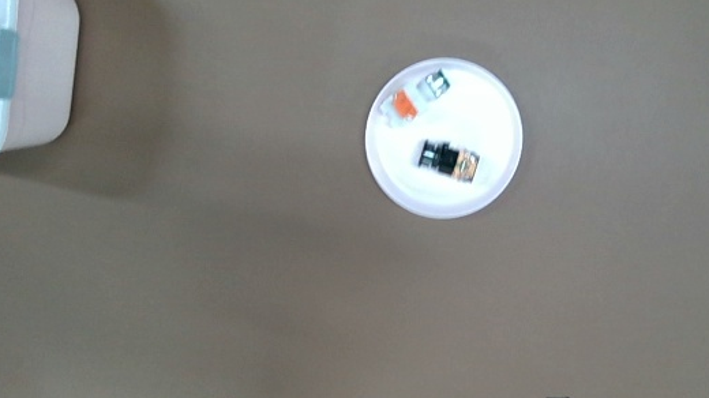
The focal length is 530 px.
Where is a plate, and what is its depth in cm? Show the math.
Location: (473, 119)
Endpoints: (443, 57), (443, 218)
Span in the image = 218 - 57 = 161 px
Physical span ~ 18.8 cm
Depth = focal length * physical span / span in the image = 530 * 18.8 / 161 = 61.9 cm
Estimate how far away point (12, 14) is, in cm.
48.2
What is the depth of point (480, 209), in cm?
64.9
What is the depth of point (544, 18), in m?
0.61
